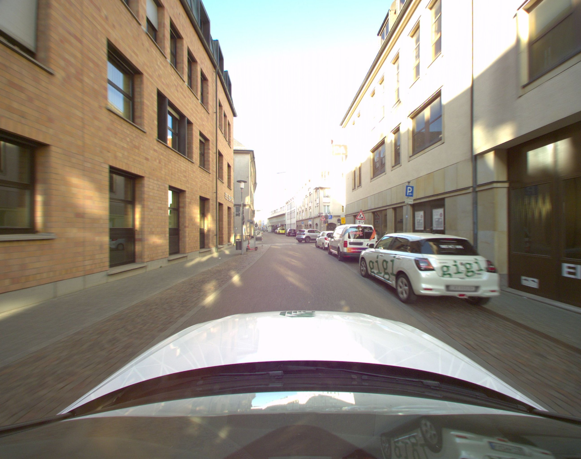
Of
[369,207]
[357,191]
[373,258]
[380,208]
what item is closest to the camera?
[373,258]

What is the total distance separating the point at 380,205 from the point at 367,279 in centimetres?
880

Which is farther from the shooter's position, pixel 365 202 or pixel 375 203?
pixel 365 202

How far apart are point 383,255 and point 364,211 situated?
468 inches

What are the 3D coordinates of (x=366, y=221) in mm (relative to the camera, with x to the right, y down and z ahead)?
(5528, -548, 16764)

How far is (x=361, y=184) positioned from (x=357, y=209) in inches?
93.8

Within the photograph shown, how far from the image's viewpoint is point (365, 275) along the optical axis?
6863 millimetres

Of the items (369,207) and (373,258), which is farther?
(369,207)

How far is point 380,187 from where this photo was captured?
46.7ft

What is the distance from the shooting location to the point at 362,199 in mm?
17481

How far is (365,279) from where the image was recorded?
661 centimetres

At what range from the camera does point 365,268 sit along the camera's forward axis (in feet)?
22.7

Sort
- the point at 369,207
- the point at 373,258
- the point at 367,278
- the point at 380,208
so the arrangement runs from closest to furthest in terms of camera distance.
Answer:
the point at 373,258
the point at 367,278
the point at 380,208
the point at 369,207

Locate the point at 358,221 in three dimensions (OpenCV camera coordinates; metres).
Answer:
(4.81, -0.52, 16.45)

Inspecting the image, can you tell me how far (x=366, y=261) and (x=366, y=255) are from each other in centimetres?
18

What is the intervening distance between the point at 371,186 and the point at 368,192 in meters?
0.68

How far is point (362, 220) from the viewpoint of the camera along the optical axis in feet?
53.9

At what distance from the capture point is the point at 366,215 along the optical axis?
55.1 ft

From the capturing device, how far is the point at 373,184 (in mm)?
15400

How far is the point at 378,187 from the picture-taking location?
47.6ft

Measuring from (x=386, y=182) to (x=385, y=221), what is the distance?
398 cm

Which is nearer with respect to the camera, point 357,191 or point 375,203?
point 375,203

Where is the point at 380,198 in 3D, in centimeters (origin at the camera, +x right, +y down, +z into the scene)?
(561, -190, 1421)
